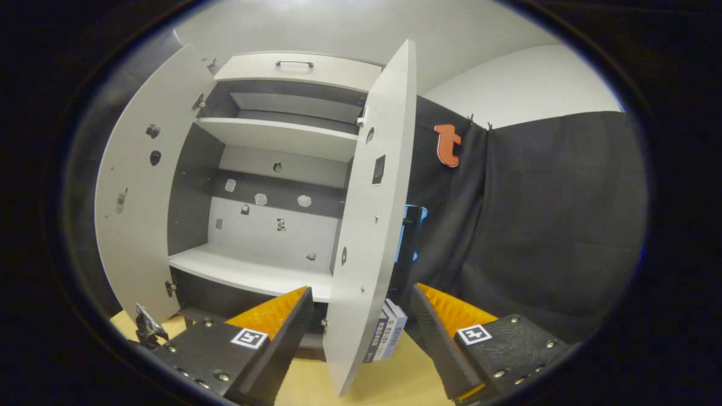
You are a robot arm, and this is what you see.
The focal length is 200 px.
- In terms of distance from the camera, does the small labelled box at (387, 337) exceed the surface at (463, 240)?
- no
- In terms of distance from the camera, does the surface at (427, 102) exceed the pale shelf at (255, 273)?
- yes
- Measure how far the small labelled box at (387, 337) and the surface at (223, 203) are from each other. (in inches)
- Looks like 33.8 in.
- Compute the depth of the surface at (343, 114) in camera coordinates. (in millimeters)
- The depth is 628 mm.
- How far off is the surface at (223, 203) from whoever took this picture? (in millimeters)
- Depth: 630 mm.
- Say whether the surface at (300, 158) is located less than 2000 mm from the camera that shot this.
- yes
